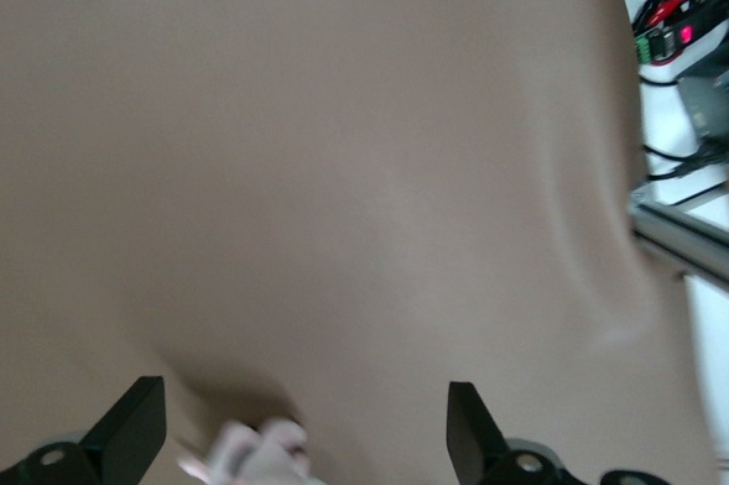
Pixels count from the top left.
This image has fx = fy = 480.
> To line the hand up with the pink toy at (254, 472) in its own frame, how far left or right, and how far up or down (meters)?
left 0.078 m; down 0.225 m
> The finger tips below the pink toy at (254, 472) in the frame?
no
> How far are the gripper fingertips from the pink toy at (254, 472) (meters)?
0.402 m
